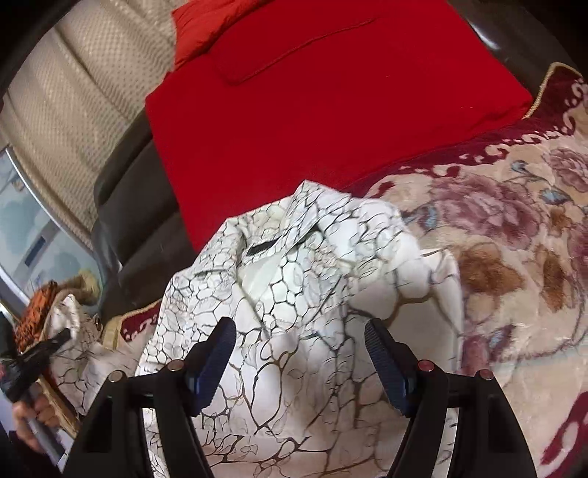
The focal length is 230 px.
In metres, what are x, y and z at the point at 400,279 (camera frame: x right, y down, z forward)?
(0.069, 0.014, 0.137)

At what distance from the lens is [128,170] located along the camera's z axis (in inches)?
20.38

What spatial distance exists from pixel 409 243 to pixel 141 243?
2.326 feet

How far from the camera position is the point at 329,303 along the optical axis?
20.6 cm

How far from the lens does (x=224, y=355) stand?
9.4cm

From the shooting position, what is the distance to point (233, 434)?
16.7cm

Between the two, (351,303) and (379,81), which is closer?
(351,303)

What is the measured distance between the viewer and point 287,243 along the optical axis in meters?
0.286

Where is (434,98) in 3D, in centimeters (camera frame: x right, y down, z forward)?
(25.9, -29.7, 28.5)

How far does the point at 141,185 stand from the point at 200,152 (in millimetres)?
244

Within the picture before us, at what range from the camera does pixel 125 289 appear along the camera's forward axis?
2.086 feet

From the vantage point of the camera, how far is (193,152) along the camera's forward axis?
43.2 centimetres

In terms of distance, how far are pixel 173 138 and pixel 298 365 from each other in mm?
545

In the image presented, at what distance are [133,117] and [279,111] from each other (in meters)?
0.646

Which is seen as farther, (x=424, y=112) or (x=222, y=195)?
(x=222, y=195)

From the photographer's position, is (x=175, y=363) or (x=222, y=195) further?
(x=222, y=195)

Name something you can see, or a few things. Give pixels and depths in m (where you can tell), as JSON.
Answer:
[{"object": "floral blanket", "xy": [515, 228]}, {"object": "beige curtain", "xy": [74, 99]}, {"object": "red cushion", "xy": [312, 96], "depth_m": 0.351}]

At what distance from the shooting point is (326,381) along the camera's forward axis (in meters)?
0.156
